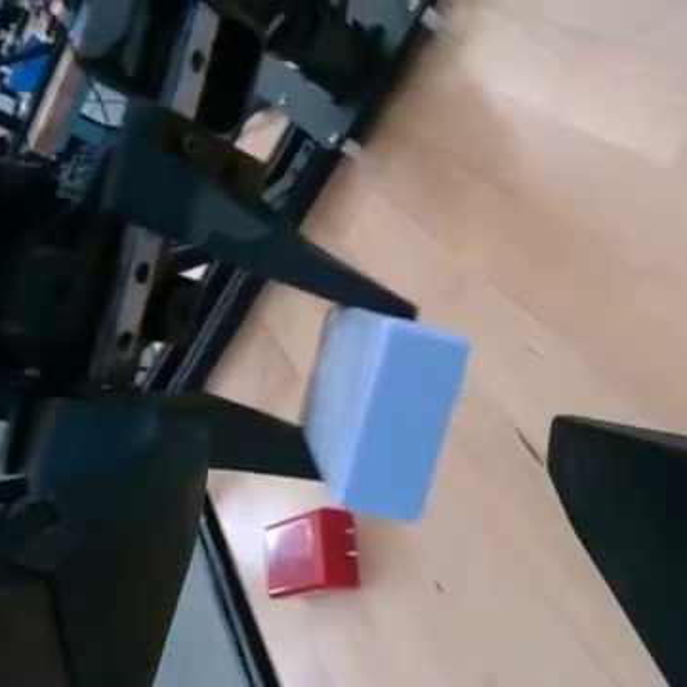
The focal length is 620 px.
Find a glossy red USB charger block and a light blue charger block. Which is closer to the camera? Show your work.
Glossy red USB charger block: pixel (312, 541), depth ≈ 37.0 cm
Light blue charger block: pixel (382, 392), depth ≈ 10.7 cm
Depths: 10.7 < 37.0
Closer to the camera: light blue charger block
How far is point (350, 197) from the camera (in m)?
0.477
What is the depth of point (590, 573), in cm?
27.0
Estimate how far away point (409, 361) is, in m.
0.106
